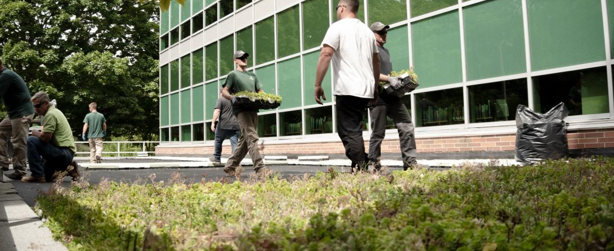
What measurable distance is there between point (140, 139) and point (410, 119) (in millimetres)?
34966

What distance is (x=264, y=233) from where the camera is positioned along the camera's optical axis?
2.21 metres

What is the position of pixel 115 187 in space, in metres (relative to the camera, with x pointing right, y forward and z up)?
(-1.84, 4.79, -0.60)

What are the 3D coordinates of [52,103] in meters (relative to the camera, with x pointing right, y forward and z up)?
(-4.33, 8.51, 0.38)

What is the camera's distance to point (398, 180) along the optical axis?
4.55m

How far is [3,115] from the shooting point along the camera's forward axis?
31.1 metres

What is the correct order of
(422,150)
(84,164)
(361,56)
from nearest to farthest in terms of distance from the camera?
(361,56)
(422,150)
(84,164)

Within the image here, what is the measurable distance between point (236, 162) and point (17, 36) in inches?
1115

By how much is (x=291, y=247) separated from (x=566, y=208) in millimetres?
1551

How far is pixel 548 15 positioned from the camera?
29.3ft

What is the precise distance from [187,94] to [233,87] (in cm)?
1512

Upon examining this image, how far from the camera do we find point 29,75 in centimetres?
3059

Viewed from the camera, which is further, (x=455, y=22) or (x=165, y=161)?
(x=165, y=161)

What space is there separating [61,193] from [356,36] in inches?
130

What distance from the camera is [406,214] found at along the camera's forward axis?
253 centimetres

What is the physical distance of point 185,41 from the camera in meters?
22.4

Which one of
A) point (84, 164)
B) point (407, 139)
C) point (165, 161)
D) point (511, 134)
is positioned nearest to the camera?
point (407, 139)

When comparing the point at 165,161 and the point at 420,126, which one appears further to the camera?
the point at 165,161

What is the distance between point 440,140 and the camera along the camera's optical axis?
10.4 m

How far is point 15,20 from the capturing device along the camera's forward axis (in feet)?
96.7

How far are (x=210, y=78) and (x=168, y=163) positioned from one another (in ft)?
21.3

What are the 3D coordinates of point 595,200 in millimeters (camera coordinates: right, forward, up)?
(1541, 2582, -401)

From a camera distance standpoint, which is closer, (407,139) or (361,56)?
(361,56)
